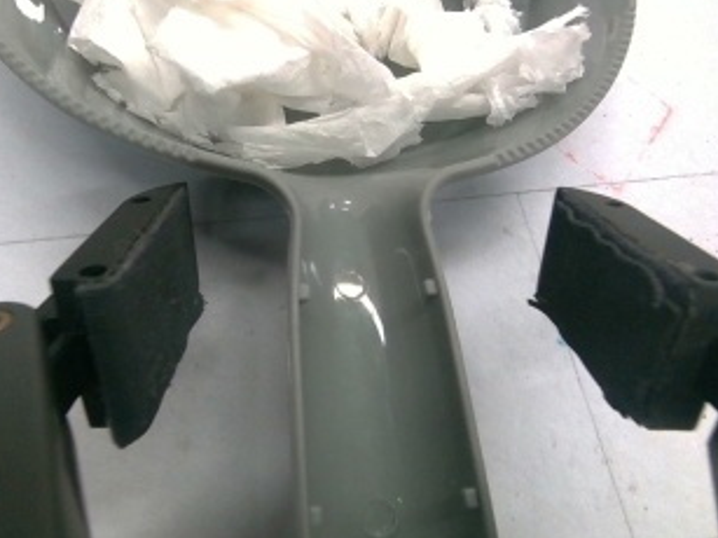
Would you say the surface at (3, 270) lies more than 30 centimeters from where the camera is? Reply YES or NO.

NO

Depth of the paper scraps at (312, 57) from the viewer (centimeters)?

10.5

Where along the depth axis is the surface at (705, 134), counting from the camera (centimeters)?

16.5

